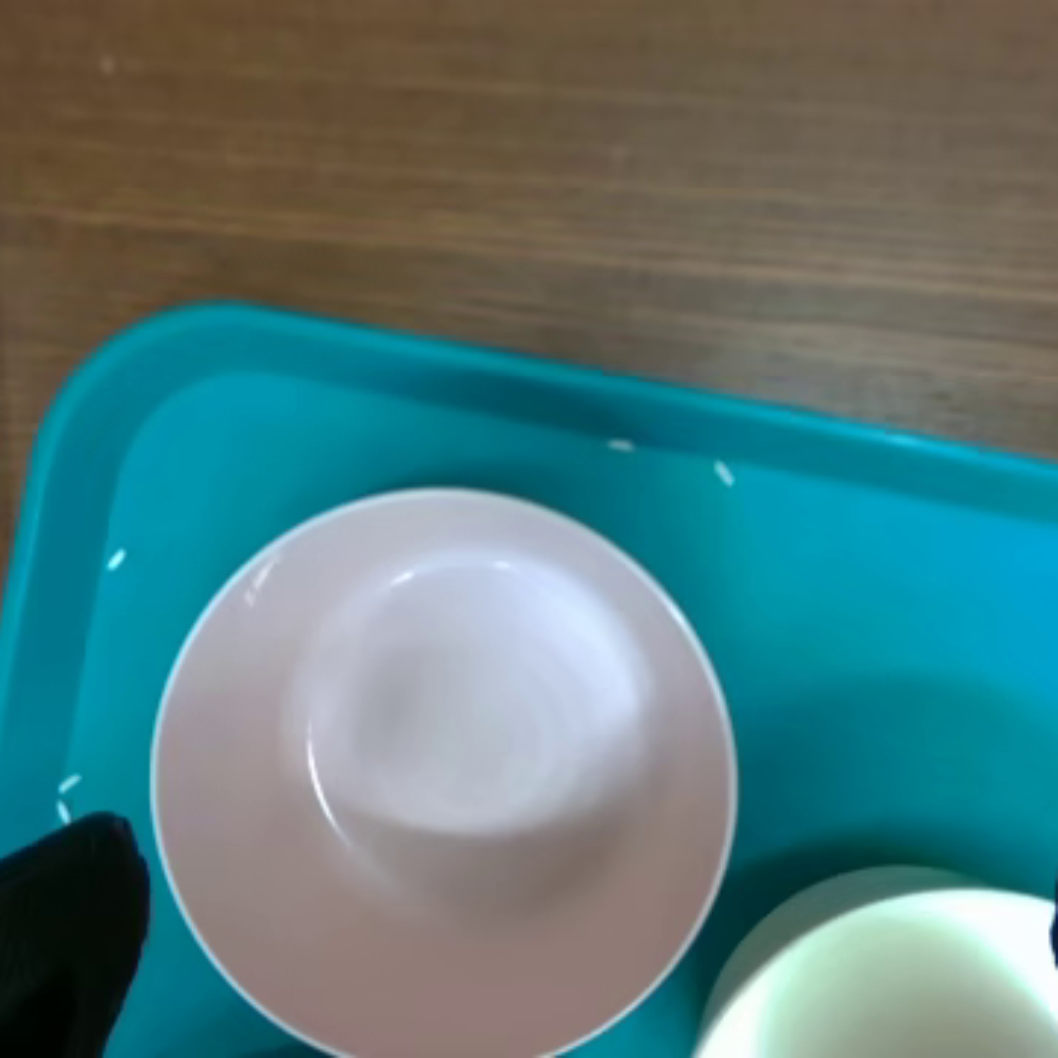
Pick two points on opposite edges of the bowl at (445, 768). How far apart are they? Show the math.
Actual size ≈ 12.0 cm
Opposite edges: (151, 772), (736, 772)
Size in pixels = 736 - 151 = 585 px
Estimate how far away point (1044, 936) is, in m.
0.190
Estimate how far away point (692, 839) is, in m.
0.201
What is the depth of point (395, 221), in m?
0.247
